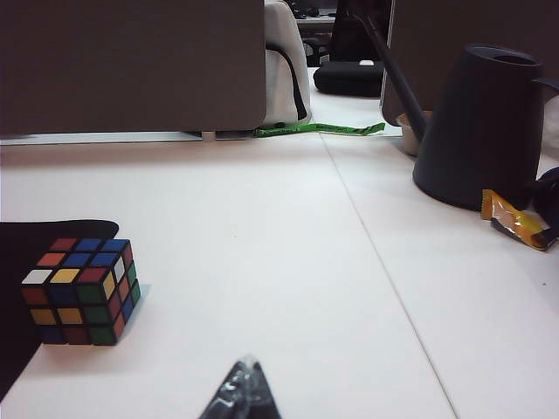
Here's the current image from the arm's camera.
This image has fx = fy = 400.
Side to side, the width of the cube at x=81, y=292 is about 3 inches.
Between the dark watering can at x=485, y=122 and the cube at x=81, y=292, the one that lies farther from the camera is the dark watering can.
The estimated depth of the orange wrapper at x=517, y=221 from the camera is 17 inches.
